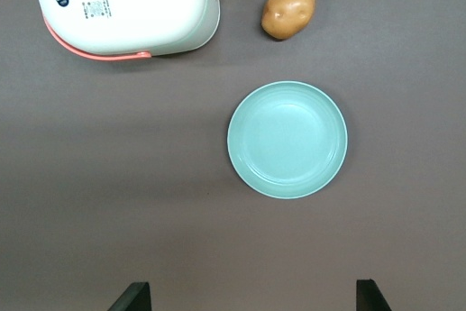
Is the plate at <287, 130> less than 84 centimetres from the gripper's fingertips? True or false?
True.
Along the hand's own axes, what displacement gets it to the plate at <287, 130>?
2.3 centimetres to the right, 4.3 centimetres up, 44.3 centimetres forward.
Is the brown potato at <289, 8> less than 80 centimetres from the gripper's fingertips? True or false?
True.
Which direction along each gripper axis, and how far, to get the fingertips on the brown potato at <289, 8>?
2.3 centimetres to the right, 22.2 centimetres up, 37.7 centimetres forward.
